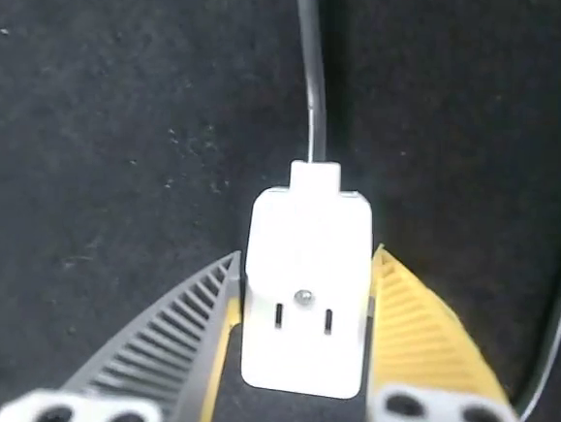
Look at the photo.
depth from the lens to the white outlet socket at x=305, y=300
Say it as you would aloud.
eleven centimetres
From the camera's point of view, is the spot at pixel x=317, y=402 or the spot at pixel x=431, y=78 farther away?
the spot at pixel x=317, y=402
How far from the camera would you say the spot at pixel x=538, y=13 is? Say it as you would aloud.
nine centimetres
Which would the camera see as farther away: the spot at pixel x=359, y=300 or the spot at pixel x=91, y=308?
the spot at pixel x=91, y=308
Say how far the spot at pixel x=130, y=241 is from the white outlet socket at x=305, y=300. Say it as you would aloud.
five centimetres
